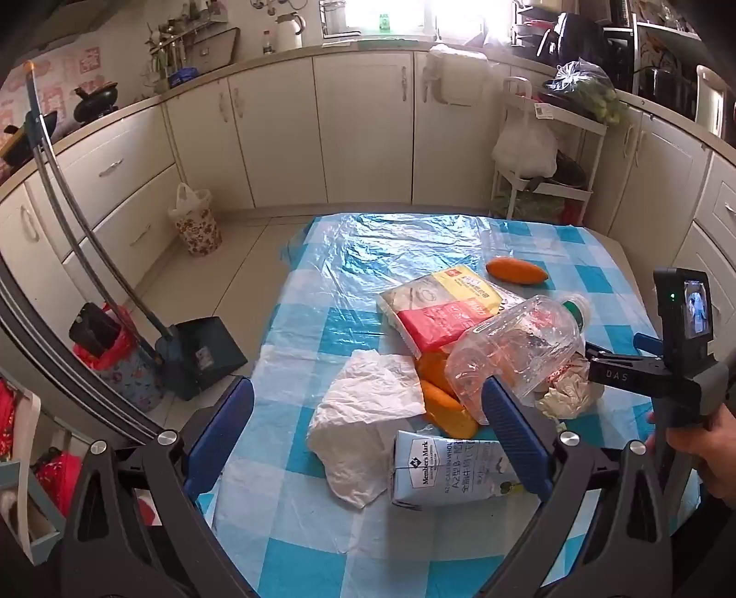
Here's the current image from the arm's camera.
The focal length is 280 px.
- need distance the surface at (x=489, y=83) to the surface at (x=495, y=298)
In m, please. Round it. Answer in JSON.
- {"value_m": 0.98}
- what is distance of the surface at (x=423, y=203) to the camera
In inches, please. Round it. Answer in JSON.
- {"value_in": 46}
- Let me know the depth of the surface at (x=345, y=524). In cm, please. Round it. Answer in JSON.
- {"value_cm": 15}
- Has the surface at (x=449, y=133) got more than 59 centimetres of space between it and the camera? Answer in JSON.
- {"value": true}
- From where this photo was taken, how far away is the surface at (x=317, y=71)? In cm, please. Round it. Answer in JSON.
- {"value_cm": 79}
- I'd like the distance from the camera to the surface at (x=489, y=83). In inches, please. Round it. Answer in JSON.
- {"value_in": 29}
